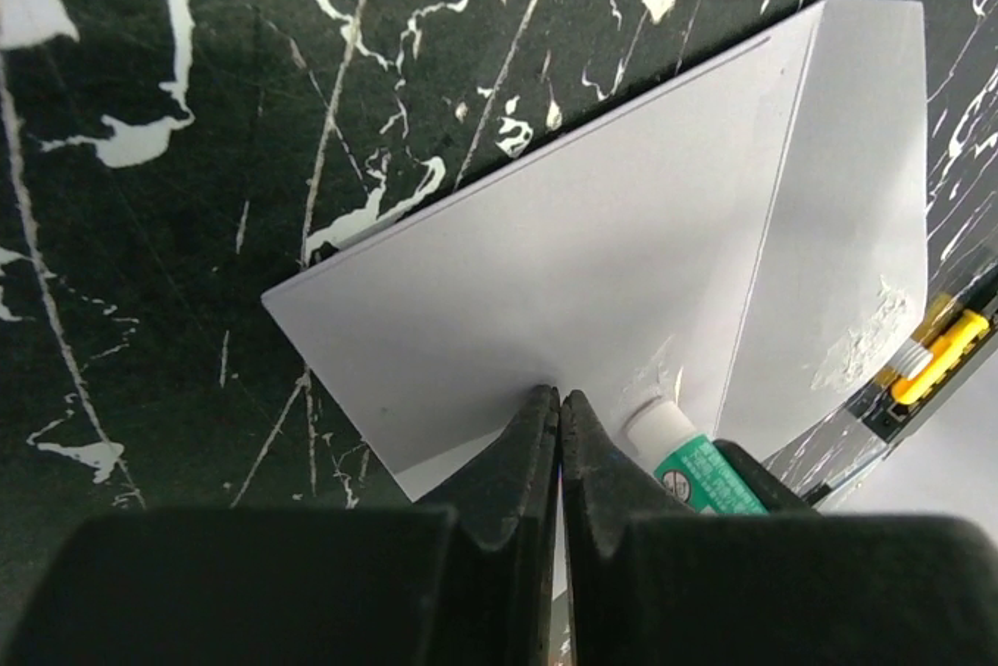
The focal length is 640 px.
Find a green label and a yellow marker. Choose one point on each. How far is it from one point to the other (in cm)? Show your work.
Green label: pixel (695, 475), depth ≈ 17.8 cm
Yellow marker: pixel (947, 349), depth ≈ 45.7 cm
Difference across the image ≈ 24.1 cm
Depth difference = 45.7 - 17.8 = 27.9 cm
Straight-line distance = √(difference across the image² + depth difference²) = √(24.1² + 27.9²) = 36.9 cm
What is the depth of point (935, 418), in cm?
73.0
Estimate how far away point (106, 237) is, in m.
0.07
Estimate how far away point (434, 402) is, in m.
0.12
